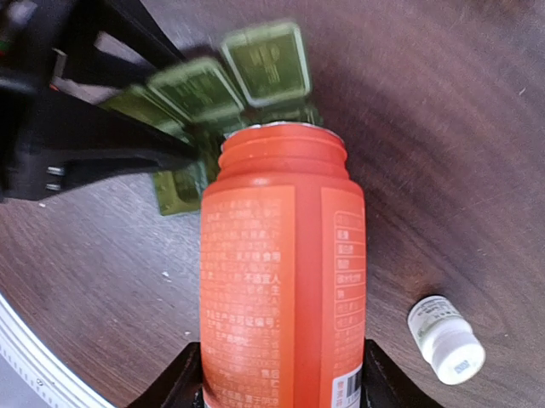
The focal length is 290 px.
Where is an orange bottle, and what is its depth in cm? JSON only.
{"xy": [283, 250], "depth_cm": 7.2}
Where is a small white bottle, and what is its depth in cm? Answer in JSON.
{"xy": [449, 346], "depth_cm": 10.6}
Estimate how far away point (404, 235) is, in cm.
14.5
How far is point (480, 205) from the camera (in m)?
0.14
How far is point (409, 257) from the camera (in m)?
0.15
